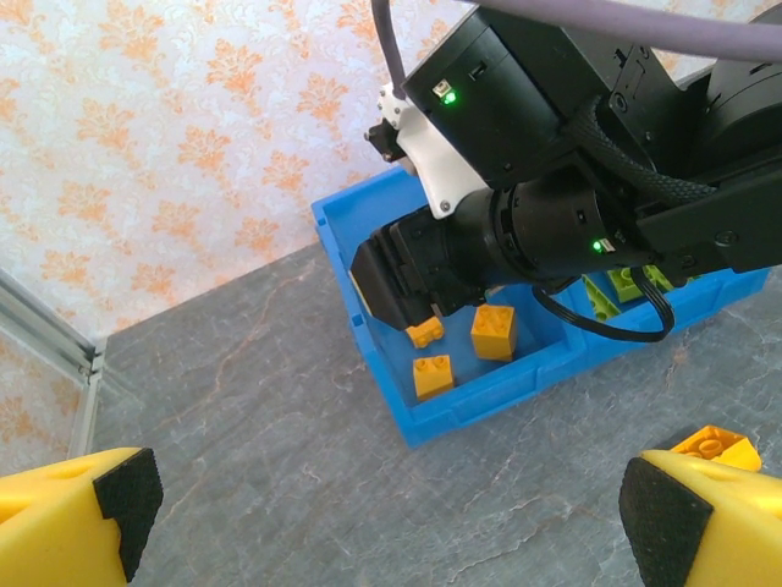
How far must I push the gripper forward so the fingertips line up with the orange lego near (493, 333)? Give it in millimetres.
279 millimetres
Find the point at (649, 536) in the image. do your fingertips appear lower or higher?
Higher
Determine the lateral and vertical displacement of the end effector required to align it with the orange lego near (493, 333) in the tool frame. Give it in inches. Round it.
Right: 3 inches, down: 5 inches
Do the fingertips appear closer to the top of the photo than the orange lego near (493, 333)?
No
